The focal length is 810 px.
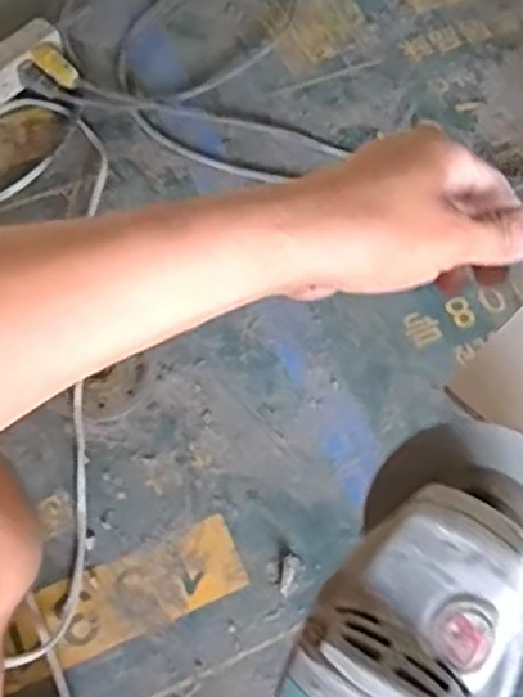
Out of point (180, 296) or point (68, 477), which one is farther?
point (68, 477)

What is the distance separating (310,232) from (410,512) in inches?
4.52

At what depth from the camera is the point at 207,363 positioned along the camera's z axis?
766 mm

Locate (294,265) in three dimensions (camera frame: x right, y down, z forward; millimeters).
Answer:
(14, -33, 321)

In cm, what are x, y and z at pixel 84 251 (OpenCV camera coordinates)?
(-6.3, -3.5, 30.2)

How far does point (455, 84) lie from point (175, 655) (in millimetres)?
662

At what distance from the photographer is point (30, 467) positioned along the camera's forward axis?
73.0 cm

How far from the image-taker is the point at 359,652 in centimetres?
26.1

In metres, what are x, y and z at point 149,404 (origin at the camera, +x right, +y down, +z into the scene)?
(-0.099, 0.051, 0.745)

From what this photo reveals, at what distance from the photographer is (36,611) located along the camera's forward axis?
2.165ft

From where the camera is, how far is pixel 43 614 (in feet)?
2.19

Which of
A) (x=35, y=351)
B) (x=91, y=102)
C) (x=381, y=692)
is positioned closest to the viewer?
(x=381, y=692)

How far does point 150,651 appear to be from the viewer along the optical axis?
651 millimetres

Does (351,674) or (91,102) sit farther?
(91,102)

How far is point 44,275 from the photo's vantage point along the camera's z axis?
297mm

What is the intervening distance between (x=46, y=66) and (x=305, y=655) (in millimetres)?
775

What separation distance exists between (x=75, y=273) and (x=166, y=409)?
44.8 cm

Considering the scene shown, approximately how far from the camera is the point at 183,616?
65.8 cm

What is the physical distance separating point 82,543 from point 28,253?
444mm

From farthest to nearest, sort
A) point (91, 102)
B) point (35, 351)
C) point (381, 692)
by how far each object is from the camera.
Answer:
point (91, 102) → point (35, 351) → point (381, 692)

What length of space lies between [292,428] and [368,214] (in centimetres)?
42.1

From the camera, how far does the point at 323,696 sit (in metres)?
0.27

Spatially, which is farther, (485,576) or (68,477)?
(68,477)
